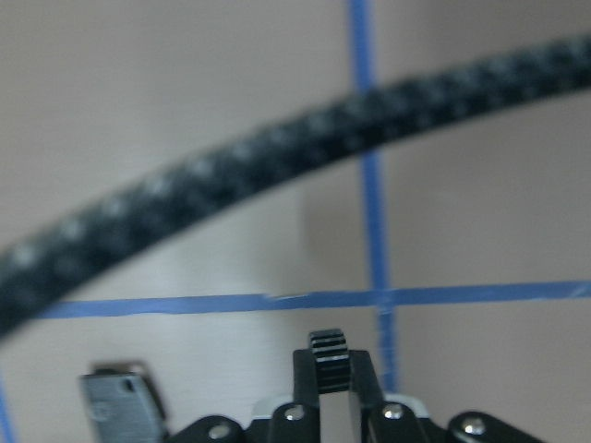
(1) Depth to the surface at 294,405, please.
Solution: Estimated at 11.5cm.
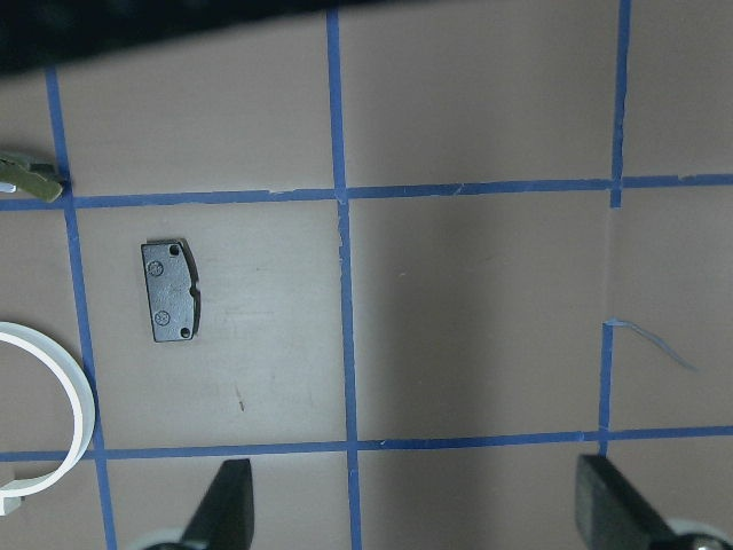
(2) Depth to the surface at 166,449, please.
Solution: Estimated at 50.9cm.
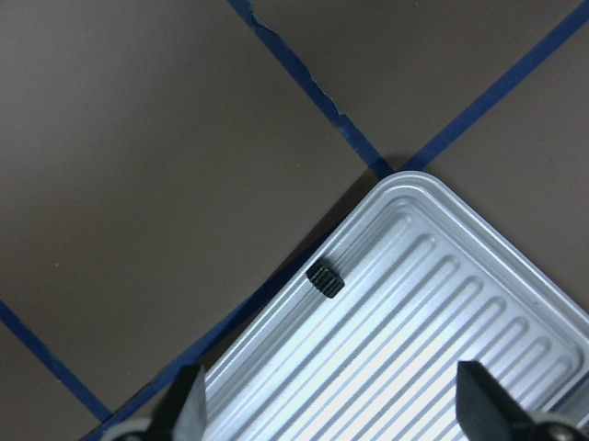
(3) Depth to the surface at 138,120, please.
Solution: Estimated at 25.8cm.
